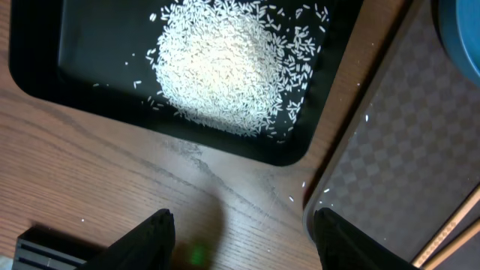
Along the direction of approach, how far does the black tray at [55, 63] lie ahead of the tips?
About 178 millimeters
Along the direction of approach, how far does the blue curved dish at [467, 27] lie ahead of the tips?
About 130 millimeters
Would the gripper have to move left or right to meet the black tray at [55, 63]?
Left
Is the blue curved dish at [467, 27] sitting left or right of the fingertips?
Right
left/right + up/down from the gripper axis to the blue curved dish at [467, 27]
172 millimeters to the right, 65 millimeters up
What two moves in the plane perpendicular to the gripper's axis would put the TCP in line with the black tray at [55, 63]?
187 millimeters to the left, 31 millimeters up
